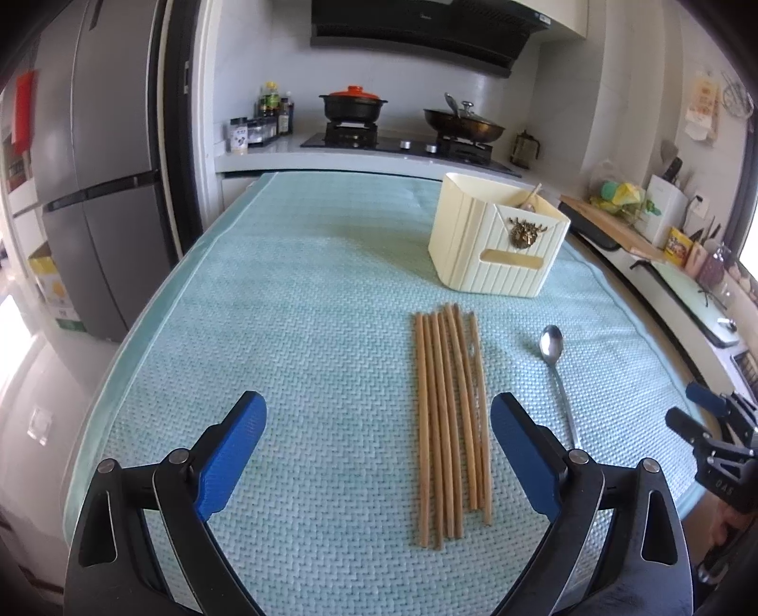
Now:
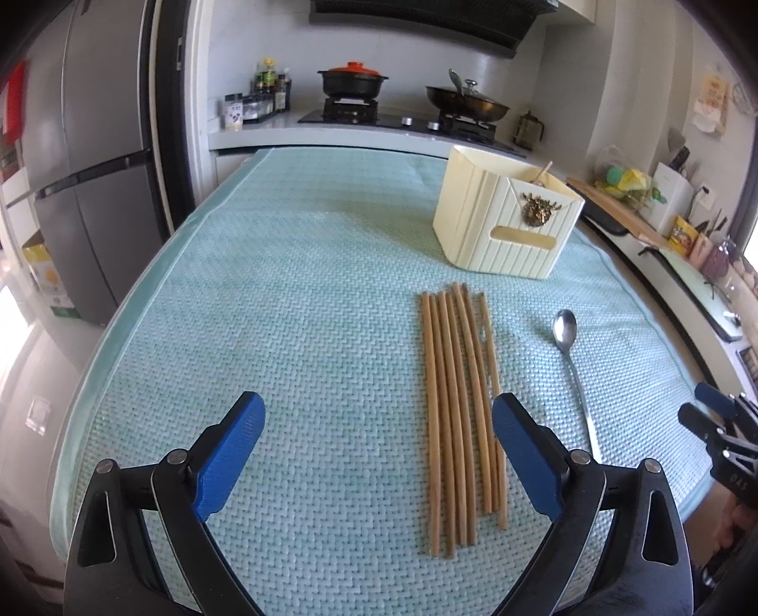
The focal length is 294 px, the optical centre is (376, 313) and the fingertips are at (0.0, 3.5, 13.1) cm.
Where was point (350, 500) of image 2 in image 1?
[348, 495]
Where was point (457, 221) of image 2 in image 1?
[449, 245]
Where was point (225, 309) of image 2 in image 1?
[236, 327]
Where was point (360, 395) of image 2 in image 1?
[359, 404]
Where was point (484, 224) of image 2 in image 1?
[474, 248]
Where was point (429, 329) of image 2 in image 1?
[422, 346]
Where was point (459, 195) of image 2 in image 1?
[451, 220]
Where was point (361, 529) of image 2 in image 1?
[358, 521]
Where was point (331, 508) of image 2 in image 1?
[331, 502]
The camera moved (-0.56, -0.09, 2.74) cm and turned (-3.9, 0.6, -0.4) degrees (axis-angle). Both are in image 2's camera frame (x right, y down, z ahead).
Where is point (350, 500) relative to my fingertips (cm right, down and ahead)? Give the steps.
Match in image 1: (348, 495)
Lens distortion: large, but it mostly cancels out here
Corrected for the turn = (348, 495) rotated by (3.9, -0.6, 0.4) degrees = (345, 468)
Parallax in y = 468 - 500 = -32 px
Pixels from centre = 468 - 313 = 155 px
Depth = (focal length · move down - pixels from centre · move ahead) / parallax = (294 · (-0.09) - 155 · 2.74) / (-32) = (-26.46 - 424.7) / (-32) = -451.16 / (-32) = 14.1 cm
Right of the camera ≈ -1.5 cm
Down from the camera ≈ 10.5 cm
From the fingertips = (right, down, depth) - fingertips = (-1.5, 10.5, 14.1) - (0.0, 3.5, 13.1) = (-1.5, 7.0, 1.0) cm
If I closed now, would that point be between the fingertips? no
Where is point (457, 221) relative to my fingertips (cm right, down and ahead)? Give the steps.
Match in image 1: (449, 245)
Lens distortion: small
Corrected for the turn = (449, 245) rotated by (3.9, -0.6, 0.4) degrees = (448, 224)
Parallax in x = 448 - 457 = -9 px, too small to triangulate
Depth ≈ 31.7 cm
Right of the camera ≈ 9.3 cm
Down from the camera ≈ -10.6 cm
From the fingertips = (right, down, depth) - fingertips = (9.3, -10.6, 31.7) - (0.0, 3.5, 13.1) = (9.3, -14.1, 18.6) cm
If I closed now, would that point be between the fingertips? no
